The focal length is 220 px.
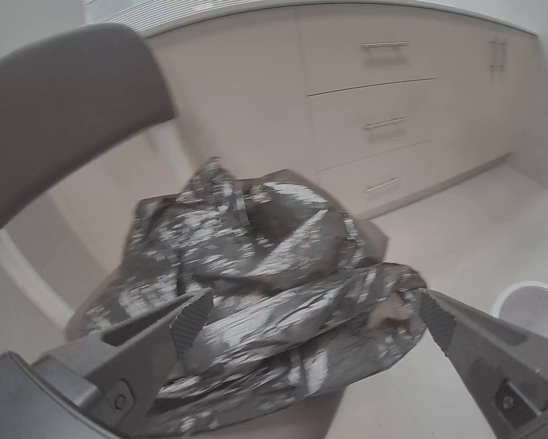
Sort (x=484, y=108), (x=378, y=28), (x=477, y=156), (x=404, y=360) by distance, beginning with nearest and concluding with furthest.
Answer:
(x=378, y=28)
(x=404, y=360)
(x=484, y=108)
(x=477, y=156)

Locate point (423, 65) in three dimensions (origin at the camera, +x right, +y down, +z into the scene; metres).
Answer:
(0.437, -0.449, 0.457)

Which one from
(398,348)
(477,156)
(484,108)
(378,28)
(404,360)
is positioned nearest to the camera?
(398,348)

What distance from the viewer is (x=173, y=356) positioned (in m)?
0.08

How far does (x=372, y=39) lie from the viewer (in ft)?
1.33

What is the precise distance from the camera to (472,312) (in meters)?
0.06

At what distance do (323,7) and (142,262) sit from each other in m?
0.61

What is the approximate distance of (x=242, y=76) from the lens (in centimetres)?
43.9

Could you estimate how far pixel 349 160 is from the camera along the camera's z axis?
62.5cm

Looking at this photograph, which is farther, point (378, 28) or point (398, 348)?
point (378, 28)

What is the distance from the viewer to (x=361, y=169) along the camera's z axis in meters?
0.66

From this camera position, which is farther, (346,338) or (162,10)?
(162,10)

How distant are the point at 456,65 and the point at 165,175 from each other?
0.97 meters

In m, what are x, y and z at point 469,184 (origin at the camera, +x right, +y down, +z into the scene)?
(1.002, -0.149, 0.858)

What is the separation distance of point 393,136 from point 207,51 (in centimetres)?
58.2

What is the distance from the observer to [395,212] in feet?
2.88

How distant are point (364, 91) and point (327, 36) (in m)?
0.18

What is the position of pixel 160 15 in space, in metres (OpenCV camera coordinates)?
(-0.514, -0.804, 0.638)

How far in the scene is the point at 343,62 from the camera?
442 mm

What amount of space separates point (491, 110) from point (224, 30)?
3.495 feet

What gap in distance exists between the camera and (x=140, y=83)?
295 mm

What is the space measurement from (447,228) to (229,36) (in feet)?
3.22
